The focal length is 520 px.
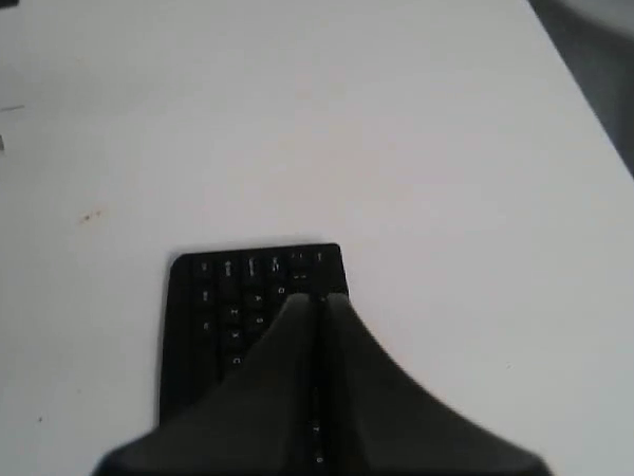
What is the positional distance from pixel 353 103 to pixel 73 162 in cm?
29.0

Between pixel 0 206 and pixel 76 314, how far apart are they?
126mm

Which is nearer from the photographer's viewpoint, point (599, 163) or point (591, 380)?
point (591, 380)

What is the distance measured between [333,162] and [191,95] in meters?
0.166

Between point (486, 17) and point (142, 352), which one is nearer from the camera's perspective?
point (142, 352)

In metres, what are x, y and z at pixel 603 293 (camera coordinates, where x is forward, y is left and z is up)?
(0.485, -0.261, -0.050)

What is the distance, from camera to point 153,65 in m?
0.553

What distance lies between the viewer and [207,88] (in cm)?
54.8

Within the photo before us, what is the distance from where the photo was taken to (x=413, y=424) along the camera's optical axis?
65mm

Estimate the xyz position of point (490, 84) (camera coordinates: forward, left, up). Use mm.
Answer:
(615, -206, 182)

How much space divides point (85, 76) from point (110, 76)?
0.081 feet

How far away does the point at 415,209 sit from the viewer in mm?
504

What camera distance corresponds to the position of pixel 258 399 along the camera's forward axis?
0.243 feet

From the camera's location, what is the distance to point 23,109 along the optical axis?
0.499 meters

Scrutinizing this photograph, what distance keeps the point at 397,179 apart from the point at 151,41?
0.314 metres

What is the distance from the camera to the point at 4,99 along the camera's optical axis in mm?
502

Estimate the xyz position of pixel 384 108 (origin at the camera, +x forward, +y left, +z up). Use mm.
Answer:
(569, -74, 143)

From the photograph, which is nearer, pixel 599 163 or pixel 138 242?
pixel 138 242

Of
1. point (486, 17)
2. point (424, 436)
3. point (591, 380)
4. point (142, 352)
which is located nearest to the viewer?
point (424, 436)

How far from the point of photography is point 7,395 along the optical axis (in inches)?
14.57

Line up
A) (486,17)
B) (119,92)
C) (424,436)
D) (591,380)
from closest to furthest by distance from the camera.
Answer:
(424,436) → (591,380) → (119,92) → (486,17)

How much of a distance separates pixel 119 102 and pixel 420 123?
1.033ft

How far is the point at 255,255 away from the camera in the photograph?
435mm
